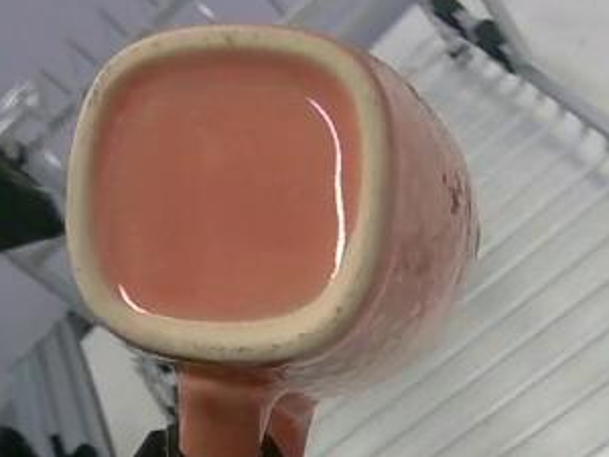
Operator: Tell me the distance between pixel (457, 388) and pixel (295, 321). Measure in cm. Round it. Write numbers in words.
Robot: Forty-one centimetres.
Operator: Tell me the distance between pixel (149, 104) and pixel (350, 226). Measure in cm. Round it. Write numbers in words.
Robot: Three centimetres.
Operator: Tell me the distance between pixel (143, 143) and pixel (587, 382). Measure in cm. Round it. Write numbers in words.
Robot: Thirty-nine centimetres.
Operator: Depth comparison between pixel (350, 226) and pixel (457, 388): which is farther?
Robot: Pixel (457, 388).
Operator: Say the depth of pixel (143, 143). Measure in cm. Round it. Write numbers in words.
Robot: Ten centimetres.
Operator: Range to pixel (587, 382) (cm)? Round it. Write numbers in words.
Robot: Forty-four centimetres.
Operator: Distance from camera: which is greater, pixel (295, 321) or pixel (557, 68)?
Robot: Pixel (557, 68).
